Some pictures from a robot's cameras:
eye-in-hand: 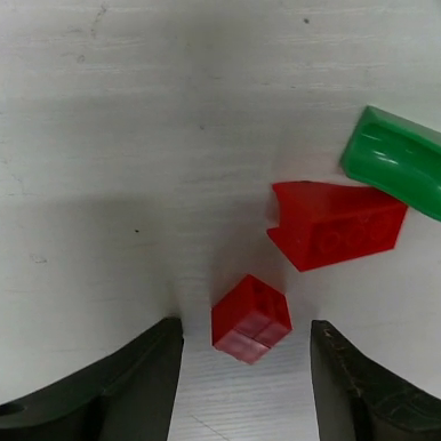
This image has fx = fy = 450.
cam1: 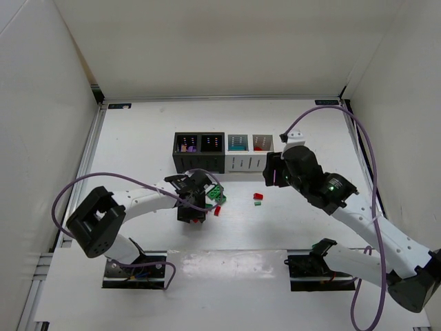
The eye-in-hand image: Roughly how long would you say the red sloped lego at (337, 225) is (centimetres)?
3.4cm.
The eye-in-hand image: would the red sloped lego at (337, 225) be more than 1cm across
Yes.
